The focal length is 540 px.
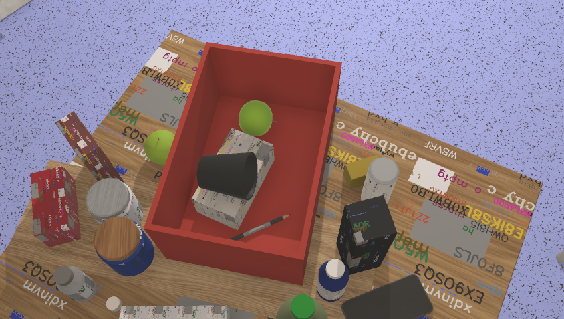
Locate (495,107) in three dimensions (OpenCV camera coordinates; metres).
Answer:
(0.749, -0.183, 1.910)

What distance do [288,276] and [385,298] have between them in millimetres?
179

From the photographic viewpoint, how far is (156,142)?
3.471 feet

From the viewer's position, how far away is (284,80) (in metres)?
1.08

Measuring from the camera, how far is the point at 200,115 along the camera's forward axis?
41.25 inches

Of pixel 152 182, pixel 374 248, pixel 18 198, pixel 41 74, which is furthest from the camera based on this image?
pixel 41 74

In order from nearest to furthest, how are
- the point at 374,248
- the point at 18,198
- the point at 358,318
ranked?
the point at 374,248
the point at 358,318
the point at 18,198

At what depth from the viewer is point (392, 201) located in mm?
1062

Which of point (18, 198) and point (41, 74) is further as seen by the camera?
point (41, 74)

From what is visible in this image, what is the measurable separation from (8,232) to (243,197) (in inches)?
45.16

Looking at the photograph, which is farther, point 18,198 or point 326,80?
point 18,198

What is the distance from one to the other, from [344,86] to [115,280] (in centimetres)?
120.0

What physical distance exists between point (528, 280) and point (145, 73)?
1259 millimetres

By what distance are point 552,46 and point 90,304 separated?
6.025 ft

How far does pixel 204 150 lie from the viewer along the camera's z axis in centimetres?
111.7

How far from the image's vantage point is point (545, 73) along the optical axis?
1.97m

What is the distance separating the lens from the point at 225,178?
935mm

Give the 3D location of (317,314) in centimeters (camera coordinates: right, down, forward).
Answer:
(4.9, 21.4, 75.0)

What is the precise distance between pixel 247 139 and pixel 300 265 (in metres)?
0.29

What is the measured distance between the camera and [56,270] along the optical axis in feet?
2.97

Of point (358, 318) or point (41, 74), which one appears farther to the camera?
point (41, 74)

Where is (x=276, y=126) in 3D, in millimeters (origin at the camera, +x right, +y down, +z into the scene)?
(-12, -69, 1138)

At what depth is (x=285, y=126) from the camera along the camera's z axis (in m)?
1.14
